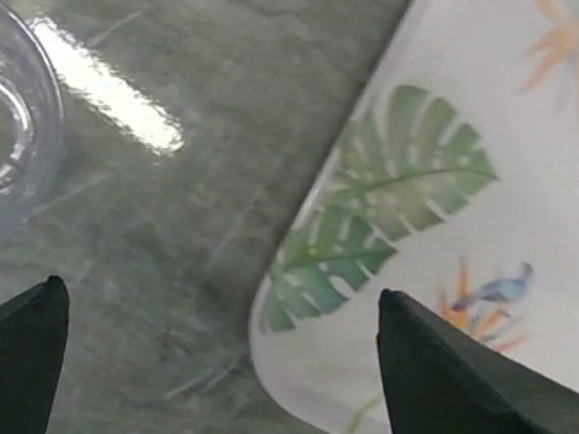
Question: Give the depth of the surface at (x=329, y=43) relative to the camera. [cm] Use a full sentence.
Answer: The range from the camera to the surface at (x=329, y=43) is 30.4 cm.

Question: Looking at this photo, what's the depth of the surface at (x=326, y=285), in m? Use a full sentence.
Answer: The z-distance from the camera to the surface at (x=326, y=285) is 0.308 m.

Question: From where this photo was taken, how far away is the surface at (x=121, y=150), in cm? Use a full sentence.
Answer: The camera sees the surface at (x=121, y=150) at a depth of 28.2 cm.

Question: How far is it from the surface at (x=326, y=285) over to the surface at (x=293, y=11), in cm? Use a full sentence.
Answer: Measured in 3D, the distance from the surface at (x=326, y=285) to the surface at (x=293, y=11) is 12.3 cm.

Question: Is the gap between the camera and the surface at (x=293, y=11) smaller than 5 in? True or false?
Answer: False

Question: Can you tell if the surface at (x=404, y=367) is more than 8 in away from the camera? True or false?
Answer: False

